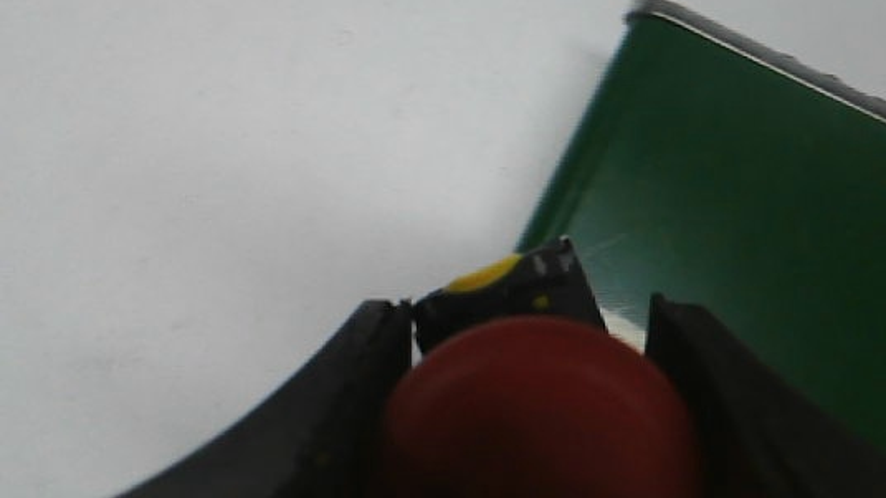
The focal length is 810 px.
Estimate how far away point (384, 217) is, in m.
0.278
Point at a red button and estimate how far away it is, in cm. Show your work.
Pixel: (538, 455)
Endpoints: (381, 459), (695, 459)
Size in the image = 695 - 381 = 314 px
Physical size ≈ 3.7 cm
Depth = focal length · physical size / size in the image = 810 · 3.7 / 314 = 9.5 cm
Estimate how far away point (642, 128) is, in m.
0.214
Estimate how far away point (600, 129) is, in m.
0.217
